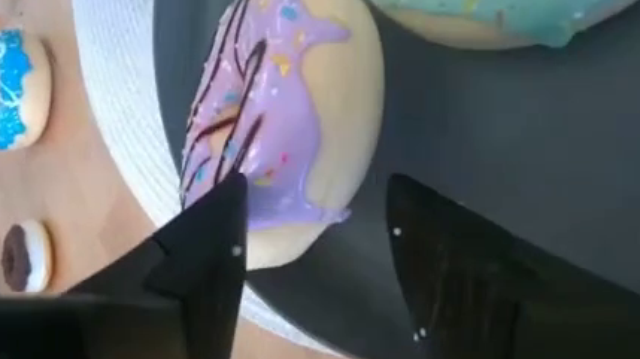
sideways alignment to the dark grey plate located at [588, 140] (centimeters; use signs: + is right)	5.8
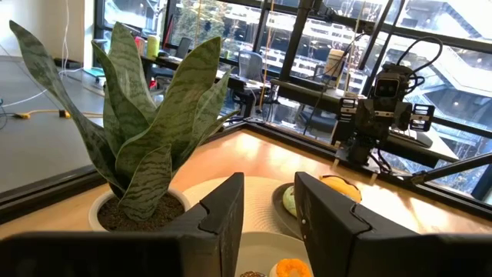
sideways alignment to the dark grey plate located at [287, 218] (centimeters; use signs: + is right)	5.5
